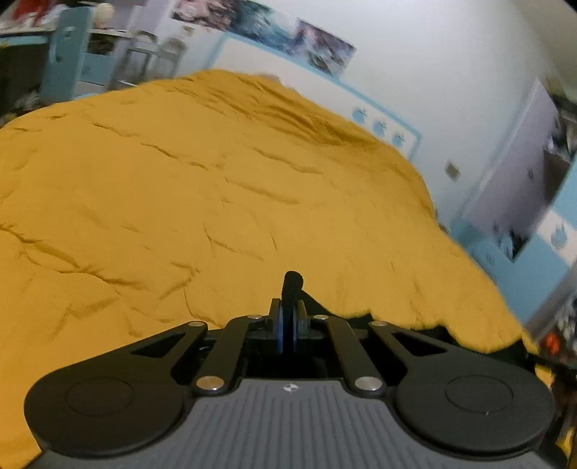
**Is the spot at (286, 78) further back in the scene than the orange cover seen at (180, 198)? Reply YES or NO.**
YES

**I want to know how far the spot at (396, 190) is from the camera. Give it in metres.**
1.196 m

**Is it the spot at (246, 90) or the spot at (485, 93) that's farther from the camera?**
The spot at (485, 93)

**Ranking the spot at (391, 163) and the spot at (256, 307) by distance from the camera, which comes out farther?**
The spot at (391, 163)

